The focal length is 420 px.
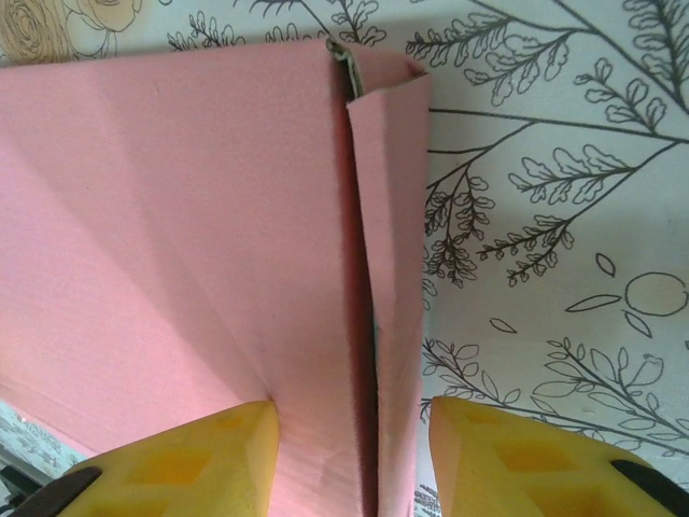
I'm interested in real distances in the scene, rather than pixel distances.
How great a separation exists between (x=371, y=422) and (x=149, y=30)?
106 mm

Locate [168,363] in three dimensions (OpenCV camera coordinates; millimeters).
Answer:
(-47, 28, 109)

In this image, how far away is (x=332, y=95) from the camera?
6.0 centimetres

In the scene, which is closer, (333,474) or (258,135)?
(258,135)

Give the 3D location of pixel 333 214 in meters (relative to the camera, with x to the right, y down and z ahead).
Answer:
(-0.002, -0.007, 0.068)

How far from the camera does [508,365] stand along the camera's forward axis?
93mm

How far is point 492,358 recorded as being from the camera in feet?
0.31

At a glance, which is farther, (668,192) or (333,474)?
(333,474)

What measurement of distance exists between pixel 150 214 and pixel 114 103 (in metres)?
0.02

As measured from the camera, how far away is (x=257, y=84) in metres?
0.07

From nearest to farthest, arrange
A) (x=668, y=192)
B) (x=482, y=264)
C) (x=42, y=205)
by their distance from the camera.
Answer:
(x=668, y=192) → (x=482, y=264) → (x=42, y=205)

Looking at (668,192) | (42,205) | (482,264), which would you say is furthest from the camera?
(42,205)

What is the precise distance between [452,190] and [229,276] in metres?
0.05

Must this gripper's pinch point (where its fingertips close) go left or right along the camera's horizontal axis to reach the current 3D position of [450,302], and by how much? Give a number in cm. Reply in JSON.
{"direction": "right", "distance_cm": 2.2}

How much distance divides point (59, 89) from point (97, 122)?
12 millimetres

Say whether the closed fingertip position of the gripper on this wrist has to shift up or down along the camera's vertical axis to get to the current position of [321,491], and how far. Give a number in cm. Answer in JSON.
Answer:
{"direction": "down", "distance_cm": 2.1}

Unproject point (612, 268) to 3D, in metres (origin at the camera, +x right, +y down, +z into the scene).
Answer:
(0.047, 0.002, 0.074)

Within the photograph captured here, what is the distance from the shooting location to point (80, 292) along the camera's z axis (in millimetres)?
116

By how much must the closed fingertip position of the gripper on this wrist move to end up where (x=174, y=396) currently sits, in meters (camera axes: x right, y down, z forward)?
(-0.049, 0.002, 0.021)

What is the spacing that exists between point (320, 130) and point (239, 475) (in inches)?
2.20

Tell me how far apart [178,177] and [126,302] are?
0.04 meters

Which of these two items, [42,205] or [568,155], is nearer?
[568,155]

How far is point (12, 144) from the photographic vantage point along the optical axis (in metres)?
0.10

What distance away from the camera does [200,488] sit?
58mm

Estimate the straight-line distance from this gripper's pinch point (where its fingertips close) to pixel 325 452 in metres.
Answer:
0.01

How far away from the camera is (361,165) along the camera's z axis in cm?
6.4

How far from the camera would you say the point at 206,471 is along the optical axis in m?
0.06
